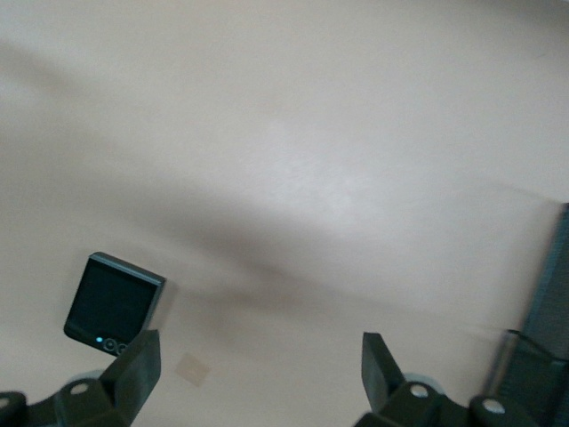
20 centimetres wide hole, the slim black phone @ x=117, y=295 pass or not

yes

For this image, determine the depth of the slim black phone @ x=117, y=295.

32.5 centimetres

